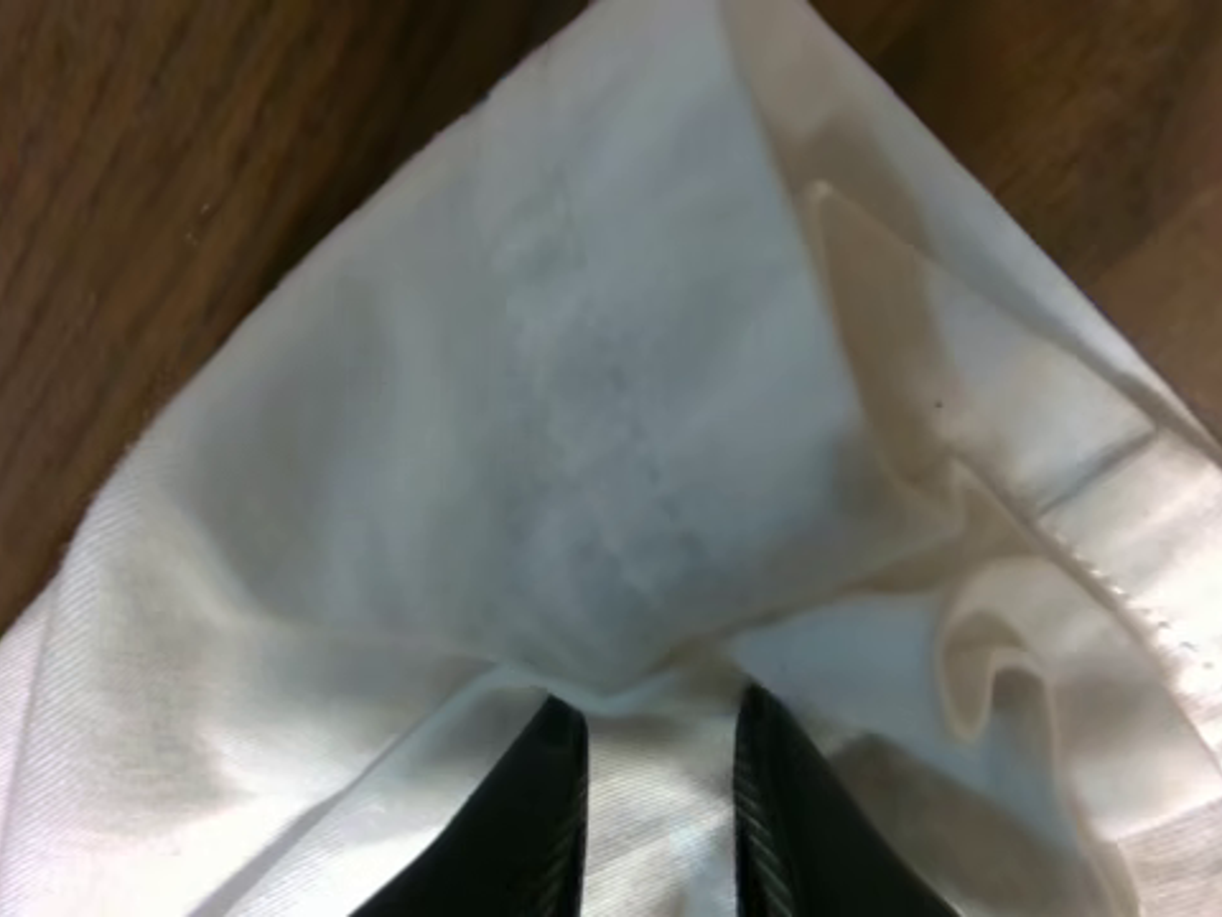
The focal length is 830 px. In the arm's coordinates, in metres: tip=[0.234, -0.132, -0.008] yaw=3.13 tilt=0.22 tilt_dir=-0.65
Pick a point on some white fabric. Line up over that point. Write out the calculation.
White fabric: at (665, 429)
Where the gripper would land: (660, 758)
Offset right in the image ≈ 0.001 m
Offset up in the image ≈ 0.039 m
Image right, in the arm's axes = (cos(yaw), sin(yaw)) = (cos(3.13), sin(3.13)) = (-1.000, 0.012)
Image up, in the arm's axes = (-sin(yaw), cos(yaw)) = (-0.012, -1.000)
Move = offset right * image right + offset up * image up = 0.001 * (-1.000, 0.012) + 0.039 * (-0.012, -1.000) = (-0.001, -0.039) m
Goal = tip + move = (0.234, -0.132) + (-0.001, -0.039) = (0.233, -0.171) m
Distance to move = sqrt((-0.001)^2 + (-0.039)^2) = 0.039 m
Already lined up (within 0.02 m)? 0.039 >= 0.02, so no
